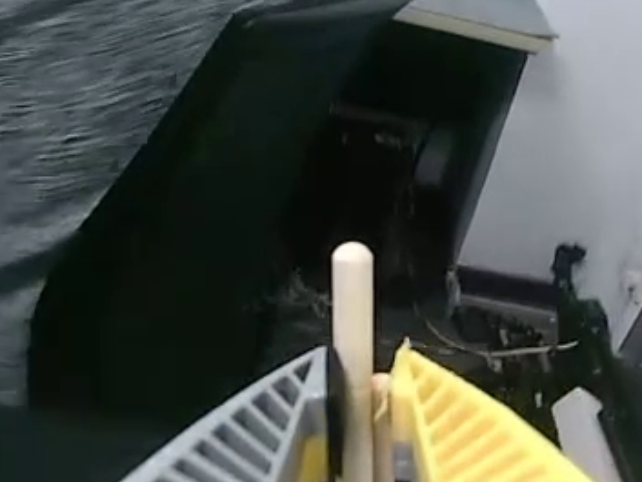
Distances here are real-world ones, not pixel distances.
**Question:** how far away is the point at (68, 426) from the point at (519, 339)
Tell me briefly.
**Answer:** Looks like 6 ft.

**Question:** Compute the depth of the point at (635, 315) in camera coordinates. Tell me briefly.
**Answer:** The camera is 6 ft from the point at (635, 315).

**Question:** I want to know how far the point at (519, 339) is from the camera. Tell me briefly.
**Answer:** Roughly 7 ft.

